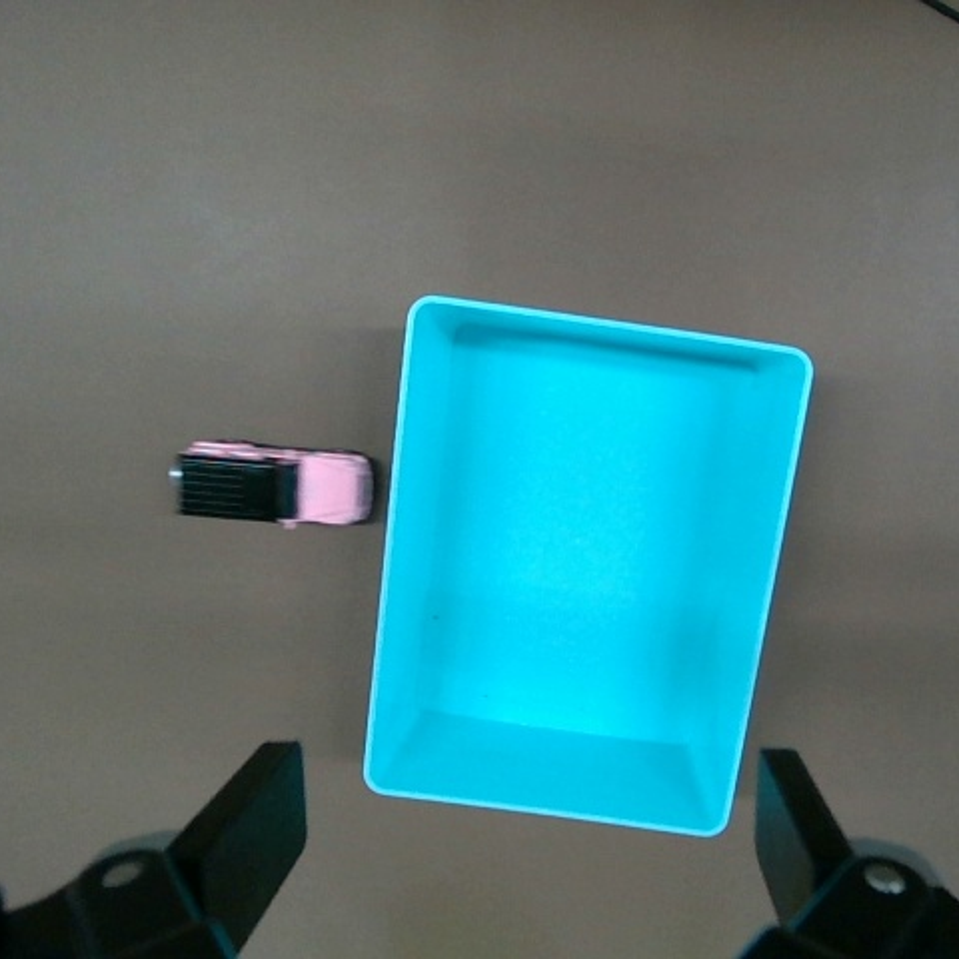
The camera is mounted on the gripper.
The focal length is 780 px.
The jeep at column 272, row 486 sits on which side of the fingers, left or right?
=> left
In this wrist-cam shot, is the bin at column 604, row 332 on the left or the right side of the fingers?
=> right
Vertically, in the tool's frame, how far is it from the tool tip's line to the jeep at column 272, row 486? (Unit: mm)
=> up by 18mm
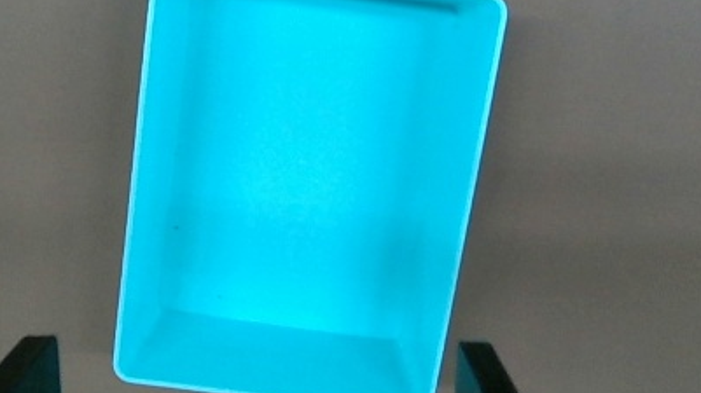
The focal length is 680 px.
The bin at column 312, row 179 sits on which side of the fingers, left or right?
=> right
